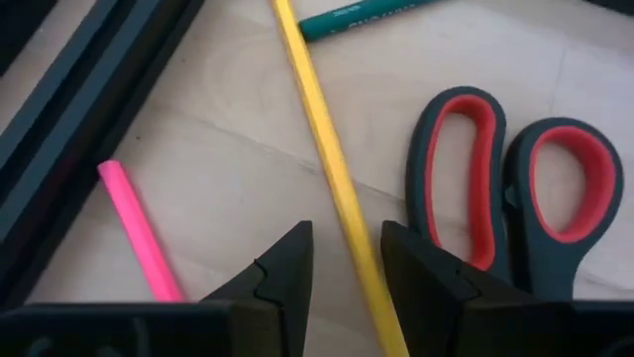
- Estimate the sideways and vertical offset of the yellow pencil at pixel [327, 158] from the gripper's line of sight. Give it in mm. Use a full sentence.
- To point right at the yellow pencil at pixel [327, 158], I need to shift 7 millimeters to the left and 24 millimeters up.
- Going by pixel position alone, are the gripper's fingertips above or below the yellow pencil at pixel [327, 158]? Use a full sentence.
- In the frame, the gripper's fingertips are below the yellow pencil at pixel [327, 158].
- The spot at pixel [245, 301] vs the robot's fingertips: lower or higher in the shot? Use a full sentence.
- The spot at pixel [245, 301] is lower in the shot.
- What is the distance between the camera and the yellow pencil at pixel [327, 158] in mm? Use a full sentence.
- The distance between the lens and the yellow pencil at pixel [327, 158] is 114 millimeters.
